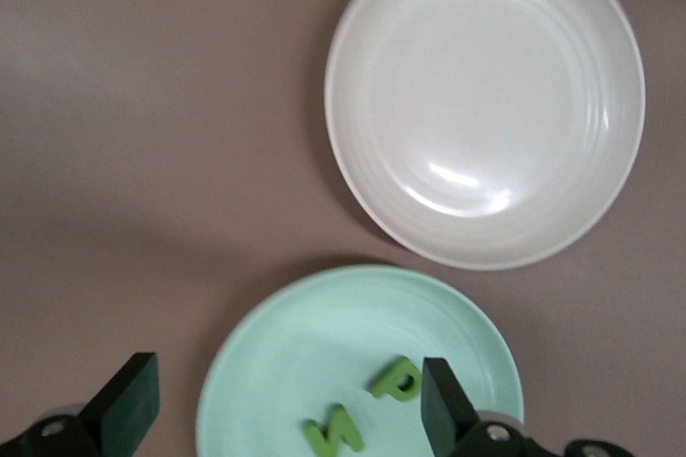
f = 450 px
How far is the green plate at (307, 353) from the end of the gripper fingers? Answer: 11.7 centimetres
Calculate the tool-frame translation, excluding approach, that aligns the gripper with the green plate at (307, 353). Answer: 0.2 centimetres right, 3.7 centimetres down
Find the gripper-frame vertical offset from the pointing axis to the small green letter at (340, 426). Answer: 8.2 centimetres down
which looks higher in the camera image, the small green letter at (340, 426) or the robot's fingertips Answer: the robot's fingertips
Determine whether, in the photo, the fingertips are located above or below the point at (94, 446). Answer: above
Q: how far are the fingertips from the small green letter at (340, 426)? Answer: 13.5 centimetres
